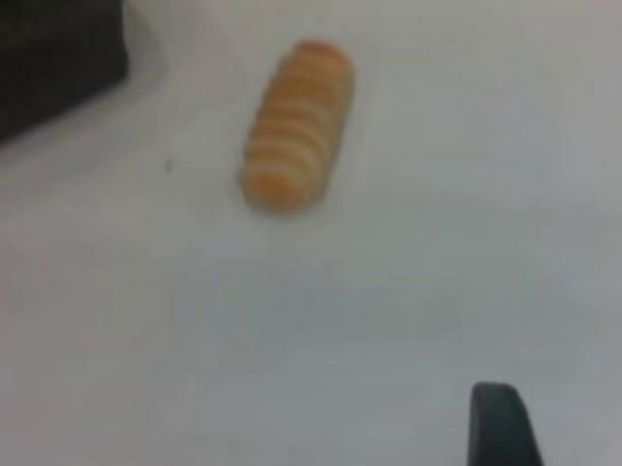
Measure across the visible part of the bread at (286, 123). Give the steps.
Real size ≈ 6.1 cm
Edges: (258, 115), (339, 138)
Size in pixels = √((339 − 258)² + (138 − 115)²) = 84 px
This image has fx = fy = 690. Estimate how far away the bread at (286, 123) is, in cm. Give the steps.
Distance = focal length × real size / size in pixels = 690 × 6.1 / 84 = 50.1 cm
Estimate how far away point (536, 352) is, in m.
0.458
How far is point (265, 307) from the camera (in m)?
0.481
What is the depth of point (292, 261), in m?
0.498
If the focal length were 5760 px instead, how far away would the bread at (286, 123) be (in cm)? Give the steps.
Distance = focal length × real size / size in pixels = 5760 × 6.1 / 84 = 418.3 cm
